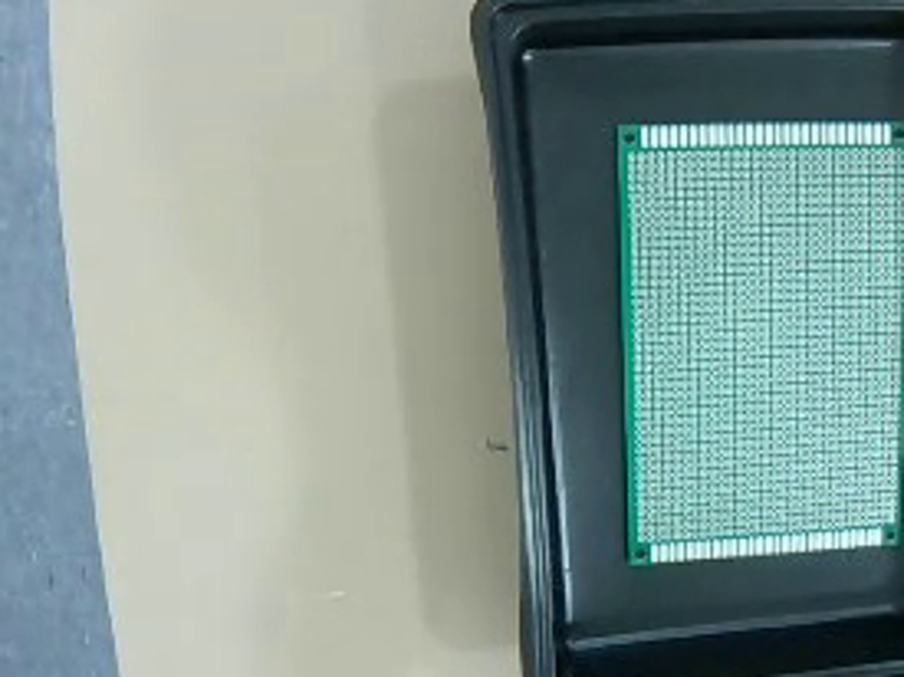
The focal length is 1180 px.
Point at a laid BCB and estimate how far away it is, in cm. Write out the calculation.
Position in the image: (770, 346)
Edges: (764, 123), (764, 553)
Size in pixels = 553 − 123 = 430 px
True size ≈ 11.9 cm
Distance = focal length × true size ÷ size in pixels = 1180 × 11.9 ÷ 430 = 32.7 cm
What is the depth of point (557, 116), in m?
0.29
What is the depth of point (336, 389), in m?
0.31
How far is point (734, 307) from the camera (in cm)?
30.8
